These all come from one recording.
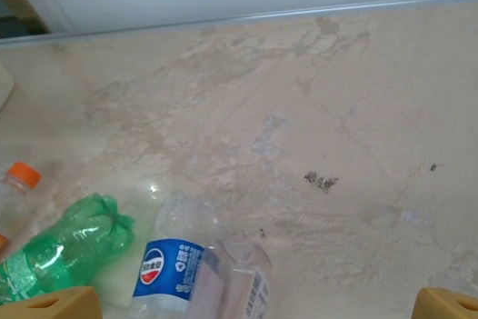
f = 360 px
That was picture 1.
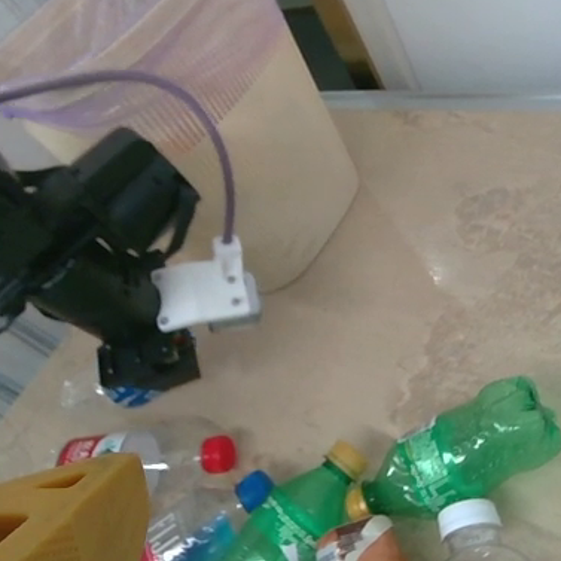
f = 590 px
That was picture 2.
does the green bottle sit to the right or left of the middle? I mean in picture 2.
right
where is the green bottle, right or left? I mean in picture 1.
left
